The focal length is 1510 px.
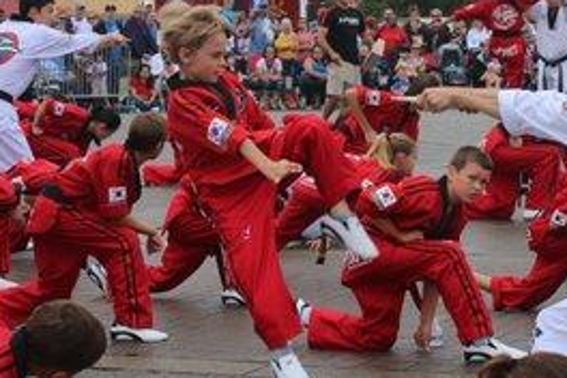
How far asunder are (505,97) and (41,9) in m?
7.00

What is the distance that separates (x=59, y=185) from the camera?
911cm

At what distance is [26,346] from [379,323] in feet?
13.7

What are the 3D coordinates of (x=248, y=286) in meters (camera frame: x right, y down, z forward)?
(-0.18, 0.49, 7.58)

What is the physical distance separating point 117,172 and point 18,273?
113 inches

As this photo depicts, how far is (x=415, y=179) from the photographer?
831cm

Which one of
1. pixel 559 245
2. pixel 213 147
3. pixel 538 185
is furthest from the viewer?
pixel 538 185

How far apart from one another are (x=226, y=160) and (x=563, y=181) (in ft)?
18.6

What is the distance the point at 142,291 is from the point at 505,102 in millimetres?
3958

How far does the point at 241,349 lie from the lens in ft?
29.1

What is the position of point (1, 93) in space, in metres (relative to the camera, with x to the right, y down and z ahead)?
(-2.20, -0.75, 11.87)

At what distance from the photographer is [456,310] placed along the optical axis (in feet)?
26.2

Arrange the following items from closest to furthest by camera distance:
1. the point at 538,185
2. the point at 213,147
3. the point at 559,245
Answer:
the point at 213,147, the point at 559,245, the point at 538,185

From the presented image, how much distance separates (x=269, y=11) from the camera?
1254 inches

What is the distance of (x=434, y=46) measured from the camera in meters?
32.3

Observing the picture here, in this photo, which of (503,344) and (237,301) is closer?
(503,344)

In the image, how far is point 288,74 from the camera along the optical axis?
28.8 m

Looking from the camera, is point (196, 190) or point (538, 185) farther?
point (538, 185)

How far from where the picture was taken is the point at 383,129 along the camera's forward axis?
1314 centimetres

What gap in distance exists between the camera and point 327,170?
25.8 feet

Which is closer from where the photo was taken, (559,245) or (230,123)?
(230,123)

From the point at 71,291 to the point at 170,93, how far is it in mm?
2366

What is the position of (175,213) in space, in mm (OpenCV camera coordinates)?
(-715, 163, 10000)
